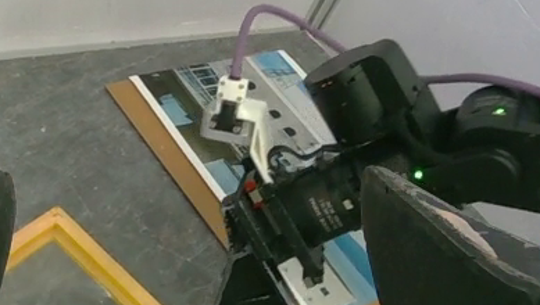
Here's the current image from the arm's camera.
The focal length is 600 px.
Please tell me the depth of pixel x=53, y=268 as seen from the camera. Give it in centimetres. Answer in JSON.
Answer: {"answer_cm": 55.4}
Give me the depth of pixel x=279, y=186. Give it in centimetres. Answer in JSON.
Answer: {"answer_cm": 44.7}
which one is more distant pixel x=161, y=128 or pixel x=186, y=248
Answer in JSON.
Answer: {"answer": "pixel x=161, y=128"}
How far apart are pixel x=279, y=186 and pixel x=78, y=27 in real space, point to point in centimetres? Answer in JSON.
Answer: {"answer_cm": 46.7}
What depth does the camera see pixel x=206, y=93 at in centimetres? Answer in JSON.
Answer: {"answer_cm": 82.2}
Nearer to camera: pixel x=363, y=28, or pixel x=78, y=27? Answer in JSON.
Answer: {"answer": "pixel x=78, y=27"}
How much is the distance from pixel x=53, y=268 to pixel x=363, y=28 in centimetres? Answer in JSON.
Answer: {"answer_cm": 67.9}
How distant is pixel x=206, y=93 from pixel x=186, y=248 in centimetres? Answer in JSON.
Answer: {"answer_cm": 26.0}
